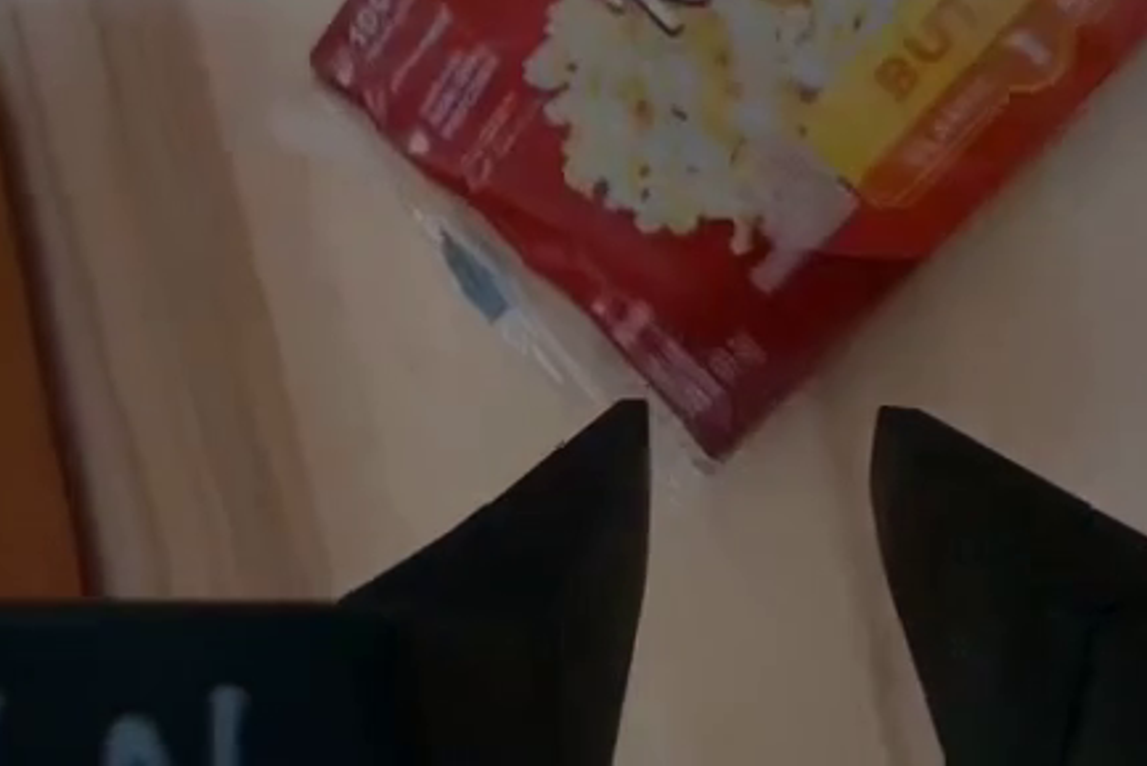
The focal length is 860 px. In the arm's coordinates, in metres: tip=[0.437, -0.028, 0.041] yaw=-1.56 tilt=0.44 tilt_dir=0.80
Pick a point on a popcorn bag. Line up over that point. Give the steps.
Popcorn bag: pixel (724, 33)
Going straight down, the gripper lands at: (831, 397)
Gap right in the image ≈ -0.012 m
Gap up in the image ≈ 0.057 m
Image right, in the arm's axes = (cos(yaw), sin(yaw)) = (cos(-1.56), sin(-1.56)) = (0.011, -1.000)
Image up, in the arm's axes = (-sin(yaw), cos(yaw)) = (1.000, 0.011)
Move = gap right × image right + gap up × image up = -0.012 × (0.011, -1.000) + 0.057 × (1.000, 0.011) = (0.057, 0.013) m
Target = tip + move = (0.437, -0.028) + (0.057, 0.013) = (0.494, -0.015) m
Length of the move = √(0.057² + 0.013²) = 0.058 m
Already lined up (within 0.02 m)? 0.058 ≥ 0.02, so no
